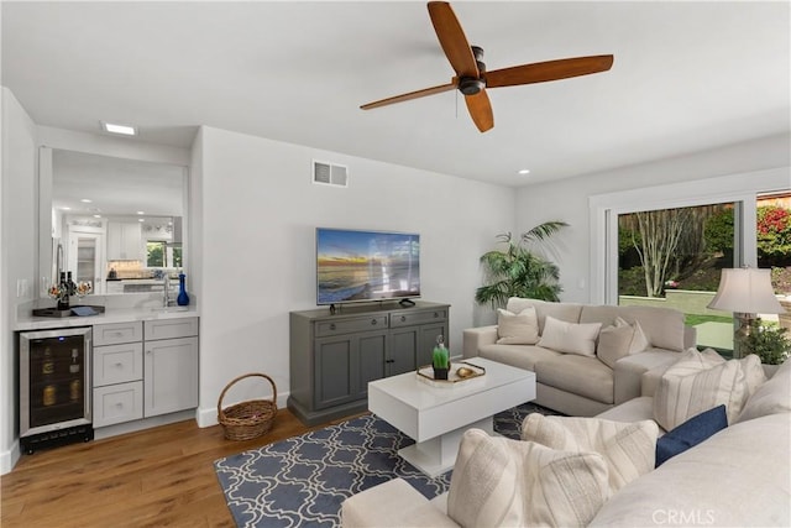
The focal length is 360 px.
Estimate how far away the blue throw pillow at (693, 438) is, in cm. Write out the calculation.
Edges: (655, 453), (726, 412)
True span ≈ 26.5 cm
Span in the image = sqrt((726 - 655)^2 + (453 - 412)^2) = 82 px
Distance from the camera = focal length * true span / span in the image = 360 * 26.5 / 82 = 116.3 cm
